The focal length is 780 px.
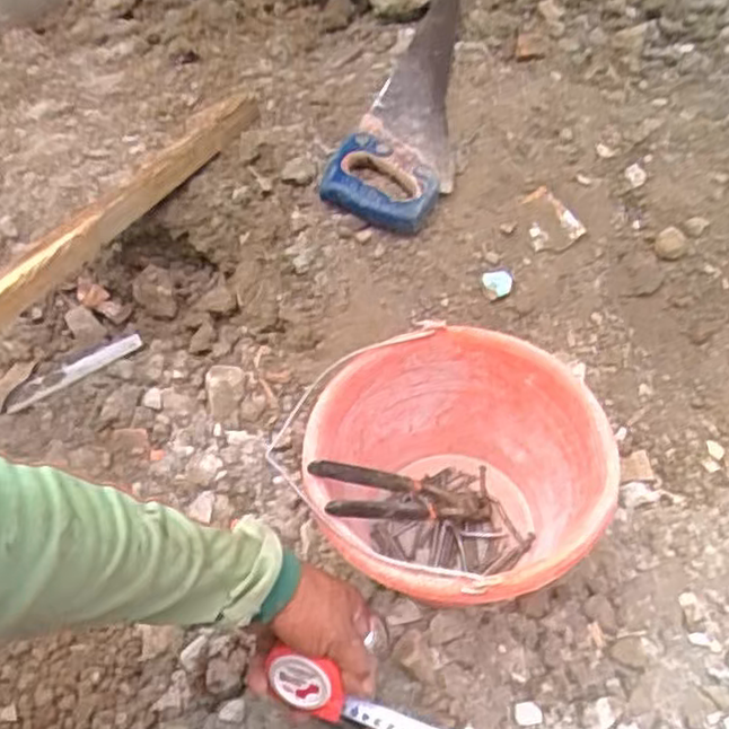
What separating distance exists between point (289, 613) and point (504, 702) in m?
0.23

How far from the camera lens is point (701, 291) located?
2.744 ft

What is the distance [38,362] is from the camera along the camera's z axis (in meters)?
0.85

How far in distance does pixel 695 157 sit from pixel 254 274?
0.53 meters

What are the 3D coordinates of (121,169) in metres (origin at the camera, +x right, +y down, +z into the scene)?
(-0.291, -0.233, 0.935)

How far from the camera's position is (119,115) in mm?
1018

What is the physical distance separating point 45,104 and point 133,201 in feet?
1.11

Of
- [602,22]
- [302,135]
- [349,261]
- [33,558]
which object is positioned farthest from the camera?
[602,22]

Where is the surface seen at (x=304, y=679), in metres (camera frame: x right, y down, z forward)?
(-0.044, 0.229, 0.564)

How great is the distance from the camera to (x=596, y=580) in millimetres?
707

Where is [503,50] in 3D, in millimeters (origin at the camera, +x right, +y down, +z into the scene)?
(191, -431, 1082)

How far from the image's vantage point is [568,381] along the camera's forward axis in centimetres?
65.5

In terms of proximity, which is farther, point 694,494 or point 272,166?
point 272,166

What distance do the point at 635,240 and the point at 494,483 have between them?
0.32 metres

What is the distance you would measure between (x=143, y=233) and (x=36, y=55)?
1.301 ft

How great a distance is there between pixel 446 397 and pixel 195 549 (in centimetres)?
31.8

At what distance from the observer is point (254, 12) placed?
4.074ft

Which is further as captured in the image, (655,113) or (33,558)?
(655,113)

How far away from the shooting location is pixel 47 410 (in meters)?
0.80

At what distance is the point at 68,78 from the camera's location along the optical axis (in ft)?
3.46

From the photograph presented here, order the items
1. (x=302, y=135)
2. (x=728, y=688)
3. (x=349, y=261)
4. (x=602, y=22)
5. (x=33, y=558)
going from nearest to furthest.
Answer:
1. (x=33, y=558)
2. (x=728, y=688)
3. (x=349, y=261)
4. (x=302, y=135)
5. (x=602, y=22)

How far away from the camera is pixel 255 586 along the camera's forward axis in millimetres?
513

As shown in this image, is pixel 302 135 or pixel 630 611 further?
pixel 302 135
